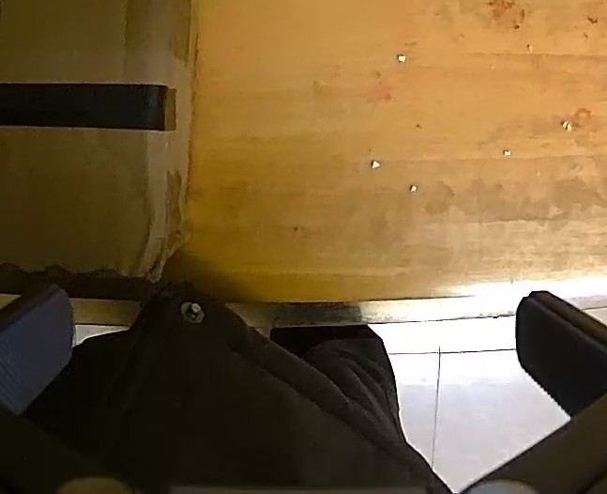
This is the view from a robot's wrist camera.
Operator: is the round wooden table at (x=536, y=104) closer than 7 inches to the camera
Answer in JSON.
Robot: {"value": false}
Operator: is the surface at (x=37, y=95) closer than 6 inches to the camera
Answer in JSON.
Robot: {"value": false}
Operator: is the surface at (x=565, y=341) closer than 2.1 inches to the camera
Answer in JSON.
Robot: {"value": false}
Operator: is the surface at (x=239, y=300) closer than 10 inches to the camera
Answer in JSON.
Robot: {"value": false}
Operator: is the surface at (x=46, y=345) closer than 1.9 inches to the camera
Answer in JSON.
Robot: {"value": false}
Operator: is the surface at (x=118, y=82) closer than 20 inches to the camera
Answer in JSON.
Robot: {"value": true}
